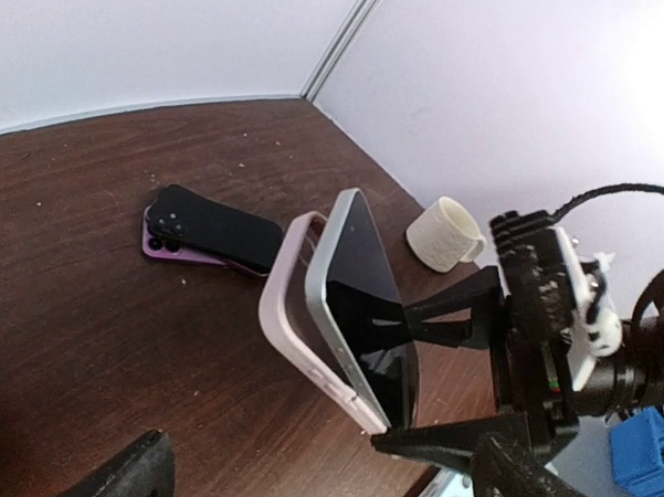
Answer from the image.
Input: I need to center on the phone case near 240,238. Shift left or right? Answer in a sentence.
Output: In this image, the phone case near 240,238 sits on the gripper's left.
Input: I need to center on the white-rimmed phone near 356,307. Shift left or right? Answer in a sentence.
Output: In this image, the white-rimmed phone near 356,307 sits on the gripper's right.
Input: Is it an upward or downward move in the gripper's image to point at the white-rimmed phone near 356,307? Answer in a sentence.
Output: In the gripper's camera frame, the direction toward the white-rimmed phone near 356,307 is up.
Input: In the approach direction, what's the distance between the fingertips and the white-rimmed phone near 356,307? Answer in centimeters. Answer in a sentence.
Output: Projected onto the approach axis, the distance from the fingertips to the white-rimmed phone near 356,307 comes to 6.2cm.
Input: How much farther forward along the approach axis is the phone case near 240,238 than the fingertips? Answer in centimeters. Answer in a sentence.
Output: Projected onto the approach axis, the distance from the fingertips to the phone case near 240,238 comes to 30.2cm.
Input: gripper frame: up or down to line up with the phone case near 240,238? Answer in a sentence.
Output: In the gripper's frame, the vertical direction toward the phone case near 240,238 is down.
